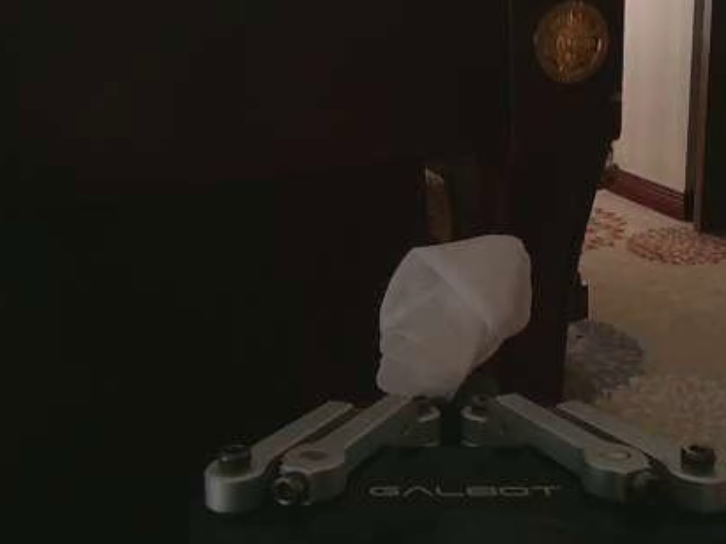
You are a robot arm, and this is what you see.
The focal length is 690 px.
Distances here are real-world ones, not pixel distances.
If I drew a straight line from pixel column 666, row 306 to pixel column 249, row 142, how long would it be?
Approx. 1.455 m
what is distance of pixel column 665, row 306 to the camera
Approx. 1.567 m
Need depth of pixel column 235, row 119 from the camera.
Approx. 0.327 m
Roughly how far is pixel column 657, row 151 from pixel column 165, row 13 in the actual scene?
Approx. 2.114 m
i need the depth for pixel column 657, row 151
Approx. 2.129 m
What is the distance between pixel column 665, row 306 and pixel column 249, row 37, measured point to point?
Approx. 1.474 m
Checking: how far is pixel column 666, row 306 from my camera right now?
Approx. 1.566 m
